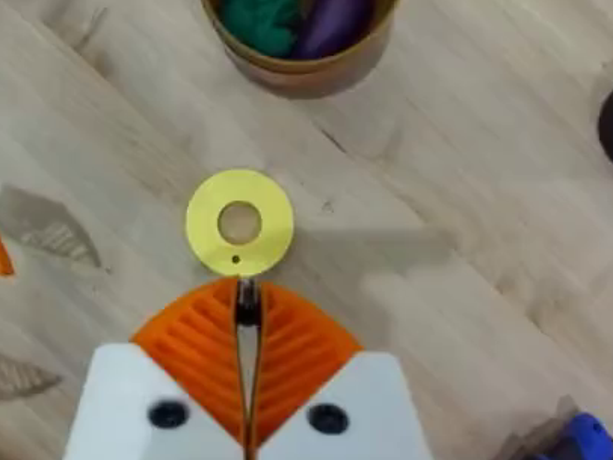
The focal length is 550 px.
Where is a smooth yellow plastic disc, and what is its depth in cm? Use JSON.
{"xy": [240, 184], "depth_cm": 45.1}
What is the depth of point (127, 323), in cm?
47.6
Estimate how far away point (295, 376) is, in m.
0.153
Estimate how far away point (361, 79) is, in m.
0.460
